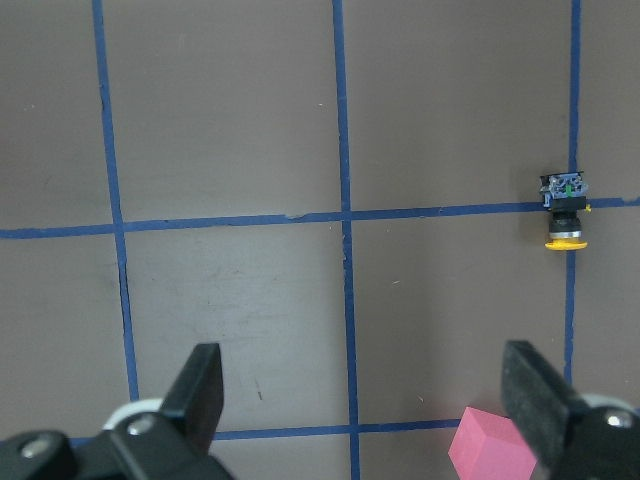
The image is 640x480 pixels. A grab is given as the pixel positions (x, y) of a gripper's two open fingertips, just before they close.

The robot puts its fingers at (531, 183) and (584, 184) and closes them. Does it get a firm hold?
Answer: Yes

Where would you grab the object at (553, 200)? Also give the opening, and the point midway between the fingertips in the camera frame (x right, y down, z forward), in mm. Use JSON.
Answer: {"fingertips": [[528, 215], [592, 205]], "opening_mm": 66, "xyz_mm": [240, -29, 483]}

